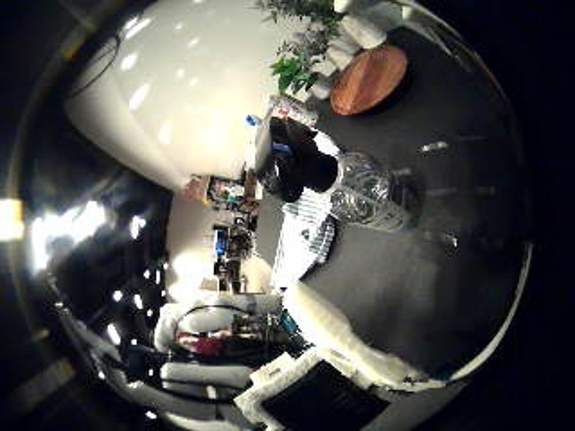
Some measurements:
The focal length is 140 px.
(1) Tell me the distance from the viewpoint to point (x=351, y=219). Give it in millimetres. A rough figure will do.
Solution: 110
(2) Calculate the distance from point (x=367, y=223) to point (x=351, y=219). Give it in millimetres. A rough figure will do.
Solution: 20
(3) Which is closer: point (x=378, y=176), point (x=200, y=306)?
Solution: point (x=378, y=176)
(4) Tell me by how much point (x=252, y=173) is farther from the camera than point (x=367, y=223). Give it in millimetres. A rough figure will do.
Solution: 1566
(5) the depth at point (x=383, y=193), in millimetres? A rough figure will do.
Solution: 93
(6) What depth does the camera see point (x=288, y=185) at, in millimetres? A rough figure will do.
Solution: 75
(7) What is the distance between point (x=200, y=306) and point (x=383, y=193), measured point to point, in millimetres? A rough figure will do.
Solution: 674
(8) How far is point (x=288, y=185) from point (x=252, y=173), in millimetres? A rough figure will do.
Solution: 1734
